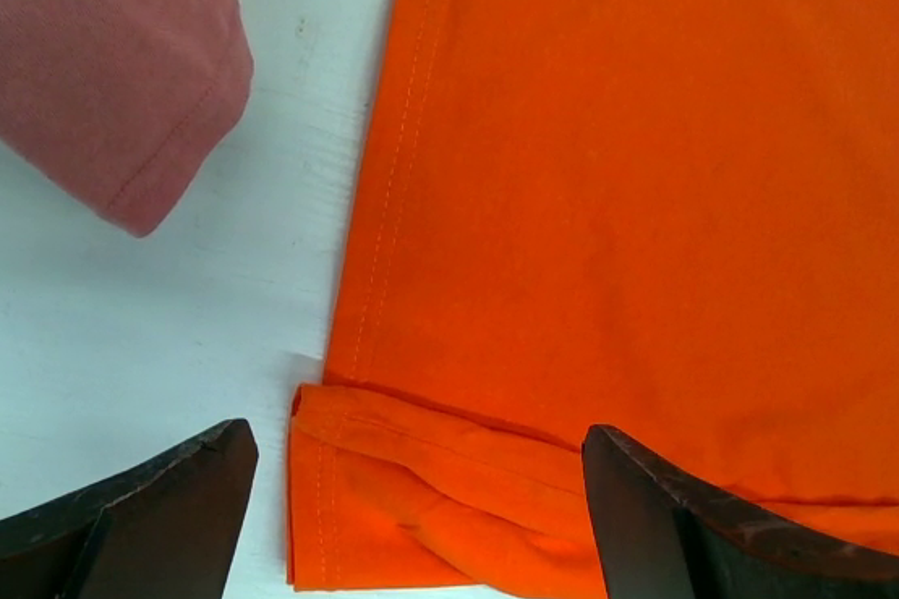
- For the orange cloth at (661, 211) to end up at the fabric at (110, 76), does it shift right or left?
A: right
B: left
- B
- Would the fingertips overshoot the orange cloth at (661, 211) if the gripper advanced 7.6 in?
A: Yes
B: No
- A
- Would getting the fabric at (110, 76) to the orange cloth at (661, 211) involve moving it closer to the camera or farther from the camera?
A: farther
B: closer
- A
